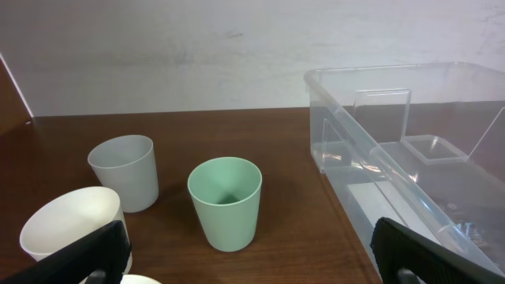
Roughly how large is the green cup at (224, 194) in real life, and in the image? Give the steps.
Real size ≈ 10.2 cm
Edge pixels: (224, 157), (224, 251)
Apparent size = 251 - 157 = 94 px
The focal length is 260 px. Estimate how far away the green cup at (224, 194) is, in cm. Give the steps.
Distance = focal length × real size / apparent size = 260 × 10.2 / 94 = 28.2 cm
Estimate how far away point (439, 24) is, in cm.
53.8
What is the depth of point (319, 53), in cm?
56.7
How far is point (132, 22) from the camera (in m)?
0.536
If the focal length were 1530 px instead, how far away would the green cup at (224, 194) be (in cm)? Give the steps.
Distance = focal length × real size / apparent size = 1530 × 10.2 / 94 = 166.0 cm
